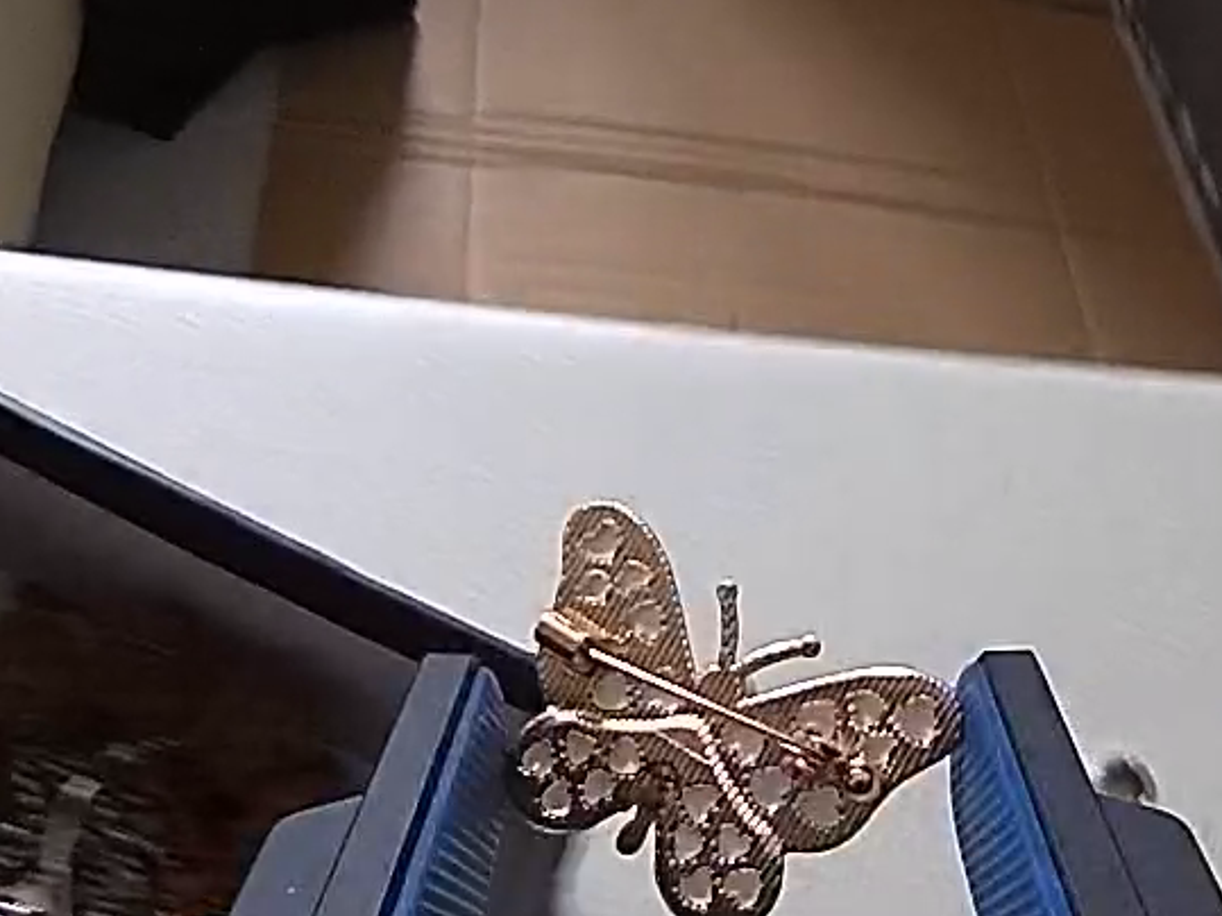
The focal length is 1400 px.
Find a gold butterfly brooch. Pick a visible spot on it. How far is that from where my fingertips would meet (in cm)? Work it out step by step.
Where the fingertips would meet: pixel (716, 692), depth: about 13.1 cm
Gold butterfly brooch: pixel (726, 774), depth: about 12.3 cm
Ahead = object depth - fingertip depth = 12.3 - 13.1 = -0.8 cm
Right of the fingertips: about 0.1 cm
Down from the fingertips: about 0.6 cm
Straight-line distance = sqrt(ahead^2 + right^2 + down^2) = sqrt((-0.8)^2 + 0.1^2 + 0.6^2) = 1.0 cm
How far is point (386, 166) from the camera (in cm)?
84.5
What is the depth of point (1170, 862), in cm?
8.8
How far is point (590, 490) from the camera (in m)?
0.24
